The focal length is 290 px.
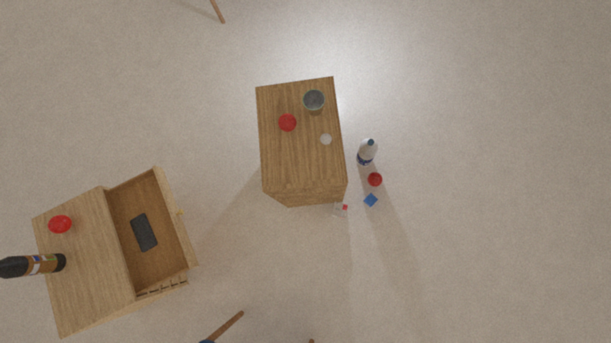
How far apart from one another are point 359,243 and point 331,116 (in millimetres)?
759

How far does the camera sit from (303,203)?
143.8cm

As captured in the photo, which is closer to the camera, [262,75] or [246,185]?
[246,185]

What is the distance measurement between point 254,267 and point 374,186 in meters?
0.76

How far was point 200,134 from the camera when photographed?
1.72 metres

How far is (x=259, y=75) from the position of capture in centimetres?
177.2

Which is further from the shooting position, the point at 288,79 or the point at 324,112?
the point at 288,79

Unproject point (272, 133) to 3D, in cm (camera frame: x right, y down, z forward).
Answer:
(-12.0, -13.8, 104.7)

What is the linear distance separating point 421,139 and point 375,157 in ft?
0.90

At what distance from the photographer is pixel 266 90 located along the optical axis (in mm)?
1088

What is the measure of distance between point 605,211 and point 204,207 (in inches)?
81.20

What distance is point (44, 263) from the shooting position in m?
1.09

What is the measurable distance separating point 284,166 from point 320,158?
0.13m

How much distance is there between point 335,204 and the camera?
1425 millimetres

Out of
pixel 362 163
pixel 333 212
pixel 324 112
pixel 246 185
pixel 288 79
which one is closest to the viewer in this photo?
pixel 324 112

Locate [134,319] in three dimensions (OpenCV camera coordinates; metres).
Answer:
(-0.901, 0.783, 1.521)

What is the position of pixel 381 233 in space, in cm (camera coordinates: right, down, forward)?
(39.6, 32.5, 150.2)

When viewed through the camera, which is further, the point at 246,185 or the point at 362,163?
the point at 246,185

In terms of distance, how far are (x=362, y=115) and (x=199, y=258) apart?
1.21 m

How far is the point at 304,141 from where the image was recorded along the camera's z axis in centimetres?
103.0

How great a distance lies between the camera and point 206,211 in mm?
1615

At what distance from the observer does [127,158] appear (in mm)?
1731

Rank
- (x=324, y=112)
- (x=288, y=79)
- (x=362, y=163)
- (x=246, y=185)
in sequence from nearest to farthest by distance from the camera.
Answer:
(x=324, y=112) → (x=362, y=163) → (x=246, y=185) → (x=288, y=79)
